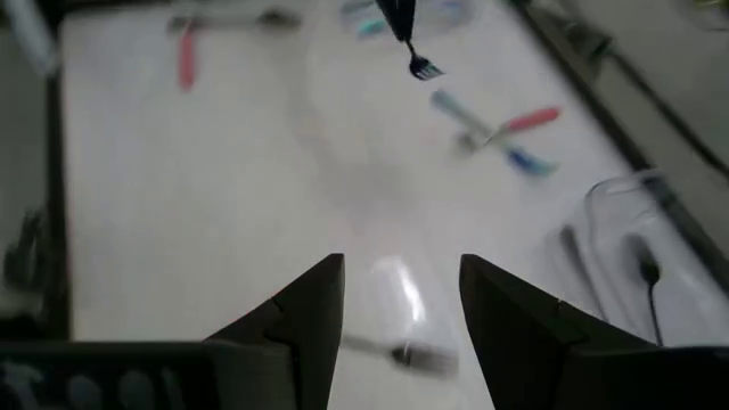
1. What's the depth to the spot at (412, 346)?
40.2 centimeters
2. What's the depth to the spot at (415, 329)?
41.1 centimeters
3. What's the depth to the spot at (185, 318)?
39.4 centimeters
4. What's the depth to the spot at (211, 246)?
43.4 centimeters
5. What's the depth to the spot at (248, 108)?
54.1 centimeters
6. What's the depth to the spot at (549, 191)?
51.5 centimeters
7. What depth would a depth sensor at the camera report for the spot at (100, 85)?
53.8 centimeters
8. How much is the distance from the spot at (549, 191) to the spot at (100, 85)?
67.4 centimeters
